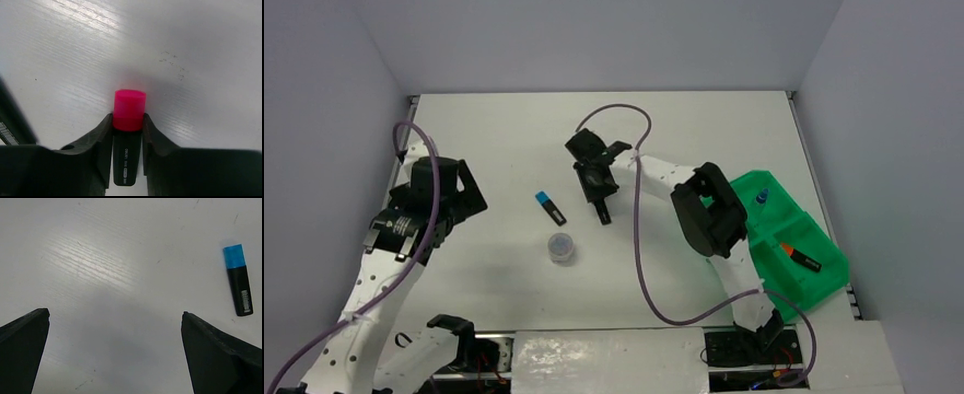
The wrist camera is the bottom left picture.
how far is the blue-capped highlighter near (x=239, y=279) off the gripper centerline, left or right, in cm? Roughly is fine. Roughly 17cm to the right for the blue-capped highlighter near (x=239, y=279).
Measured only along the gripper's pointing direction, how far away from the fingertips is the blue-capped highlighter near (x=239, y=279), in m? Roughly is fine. 0.15m along the approach axis.
